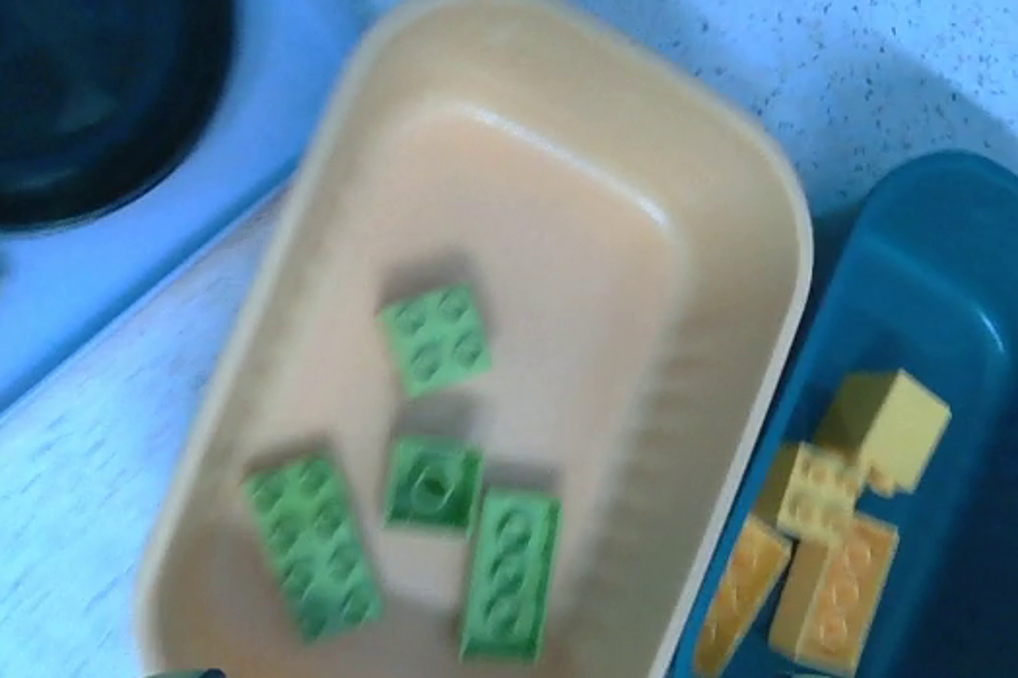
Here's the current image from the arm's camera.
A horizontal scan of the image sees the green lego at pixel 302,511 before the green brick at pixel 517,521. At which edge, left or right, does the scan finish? right
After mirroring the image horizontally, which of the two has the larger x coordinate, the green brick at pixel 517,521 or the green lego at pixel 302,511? the green lego
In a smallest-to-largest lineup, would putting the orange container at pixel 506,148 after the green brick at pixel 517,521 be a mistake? no
